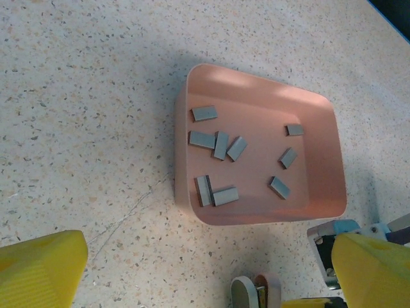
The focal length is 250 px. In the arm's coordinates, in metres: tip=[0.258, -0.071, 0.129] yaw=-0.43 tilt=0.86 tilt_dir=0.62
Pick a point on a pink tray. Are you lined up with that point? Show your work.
Pink tray: pixel (181, 128)
Where the gripper would land if lowered vertically: (133, 229)
Gap right in the image ≈ 0.025 m
Gap up in the image ≈ 0.078 m
Image right, in the arm's axes = (cos(yaw), sin(yaw)) = (cos(-0.43), sin(-0.43)) = (0.909, -0.417)
Image up, in the arm's axes = (-sin(yaw), cos(yaw)) = (0.417, 0.909)
Move = gap right * image right + gap up * image up = 0.025 * (0.909, -0.417) + 0.078 * (0.417, 0.909) = (0.055, 0.060) m
Goal = tip + move = (0.258, -0.071) + (0.055, 0.060) = (0.313, -0.011) m
Length of the move = sqrt(0.055^2 + 0.060^2) = 0.081 m
Lined up (within 0.02 m)? 0.081 >= 0.02, so no
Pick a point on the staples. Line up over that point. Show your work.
Staples: pixel (221, 146)
Where the gripper would land if lowered vertically: (133, 229)
Gap right in the image ≈ 0.076 m
Gap up in the image ≈ 0.077 m
Image right, in the arm's axes = (cos(yaw), sin(yaw)) = (cos(-0.43), sin(-0.43)) = (0.909, -0.417)
Image up, in the arm's axes = (-sin(yaw), cos(yaw)) = (0.417, 0.909)
Move = gap right * image right + gap up * image up = 0.076 * (0.909, -0.417) + 0.077 * (0.417, 0.909) = (0.101, 0.038) m
Goal = tip + move = (0.258, -0.071) + (0.101, 0.038) = (0.359, -0.033) m
Length of the move = sqrt(0.101^2 + 0.038^2) = 0.108 m
Lined up before the move (within 0.02 m)? 0.108 >= 0.02, so no
